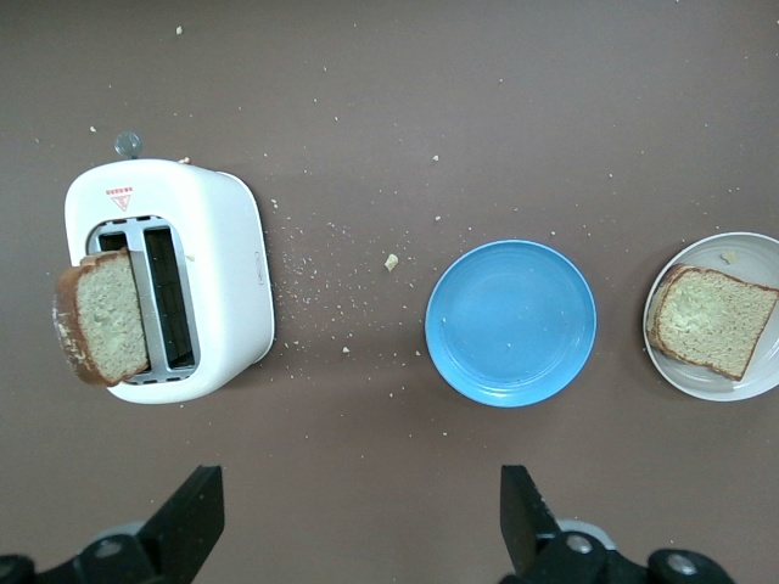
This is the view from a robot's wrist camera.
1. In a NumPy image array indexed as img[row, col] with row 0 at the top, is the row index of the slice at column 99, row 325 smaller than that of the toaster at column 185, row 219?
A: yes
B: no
B
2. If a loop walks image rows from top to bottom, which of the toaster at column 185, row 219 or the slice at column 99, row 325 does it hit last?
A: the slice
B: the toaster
A
